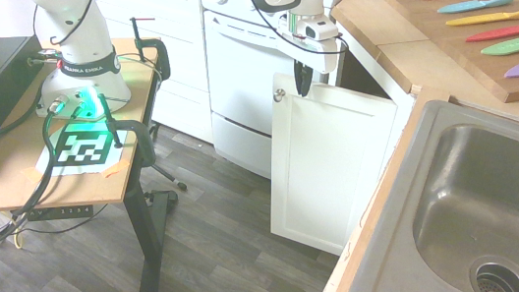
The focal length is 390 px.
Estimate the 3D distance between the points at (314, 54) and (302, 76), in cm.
8.9
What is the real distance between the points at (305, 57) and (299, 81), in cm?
8.1
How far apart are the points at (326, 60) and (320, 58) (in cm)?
1.8
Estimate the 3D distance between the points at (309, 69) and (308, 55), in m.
0.05
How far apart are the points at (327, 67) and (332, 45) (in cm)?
5.0
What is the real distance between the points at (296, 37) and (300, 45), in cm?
2.6
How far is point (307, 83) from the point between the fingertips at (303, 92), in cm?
3.7
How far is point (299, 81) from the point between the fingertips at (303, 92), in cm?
3.8
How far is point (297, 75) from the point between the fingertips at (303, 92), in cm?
5.2
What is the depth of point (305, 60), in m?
0.94
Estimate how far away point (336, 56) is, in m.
0.89
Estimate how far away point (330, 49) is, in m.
0.87
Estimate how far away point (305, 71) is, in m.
0.96
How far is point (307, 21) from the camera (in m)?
0.88
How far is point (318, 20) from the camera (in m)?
0.89
